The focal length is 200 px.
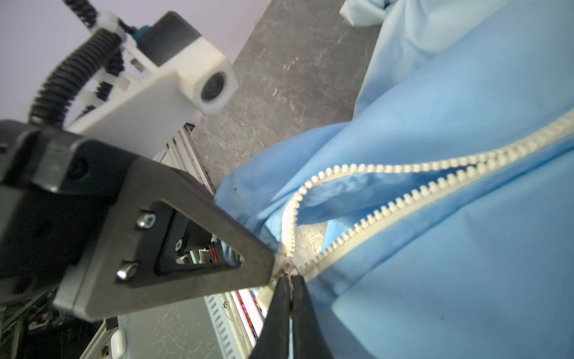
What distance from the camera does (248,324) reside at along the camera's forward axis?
1.103 feet

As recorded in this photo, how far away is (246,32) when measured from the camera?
46.3 centimetres

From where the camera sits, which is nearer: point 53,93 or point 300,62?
point 53,93

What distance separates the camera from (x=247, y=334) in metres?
0.333

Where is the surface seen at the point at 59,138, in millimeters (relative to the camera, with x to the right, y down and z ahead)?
(-72, -10, 63)

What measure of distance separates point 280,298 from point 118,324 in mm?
760

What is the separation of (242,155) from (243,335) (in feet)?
0.970

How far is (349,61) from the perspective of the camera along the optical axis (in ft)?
1.006

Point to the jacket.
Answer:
(450, 264)

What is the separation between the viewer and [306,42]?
1.177 ft

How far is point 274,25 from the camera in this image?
0.412 metres

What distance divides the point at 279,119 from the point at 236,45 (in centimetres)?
24.2

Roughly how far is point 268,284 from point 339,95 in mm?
276

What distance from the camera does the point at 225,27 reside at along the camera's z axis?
45.0 centimetres

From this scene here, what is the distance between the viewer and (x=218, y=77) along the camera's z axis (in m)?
0.103

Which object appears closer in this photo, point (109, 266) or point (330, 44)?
point (109, 266)

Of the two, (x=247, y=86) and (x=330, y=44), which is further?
(x=247, y=86)

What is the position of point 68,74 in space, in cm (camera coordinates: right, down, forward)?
(-9.2, -3.8, 8.3)

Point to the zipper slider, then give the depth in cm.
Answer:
[288,268], 10.2 cm
